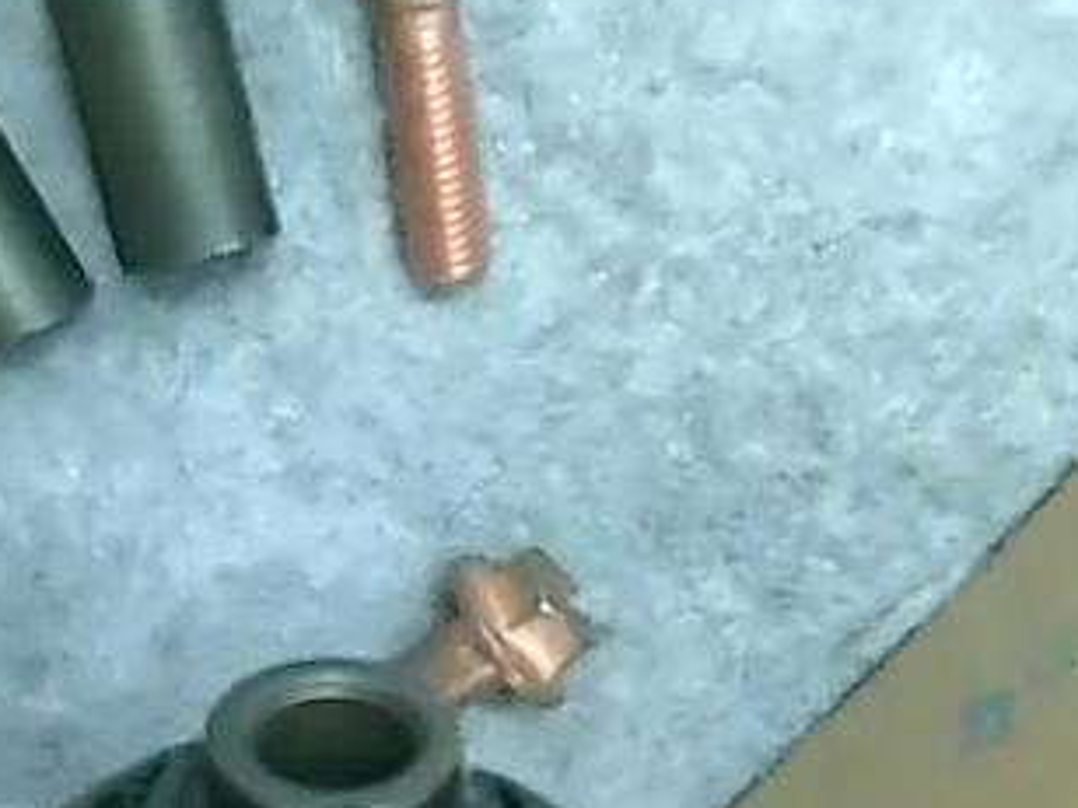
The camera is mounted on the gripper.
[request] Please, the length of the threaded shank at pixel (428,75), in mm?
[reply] 29 millimetres
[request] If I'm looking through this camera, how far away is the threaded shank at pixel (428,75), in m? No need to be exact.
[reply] 0.16 metres
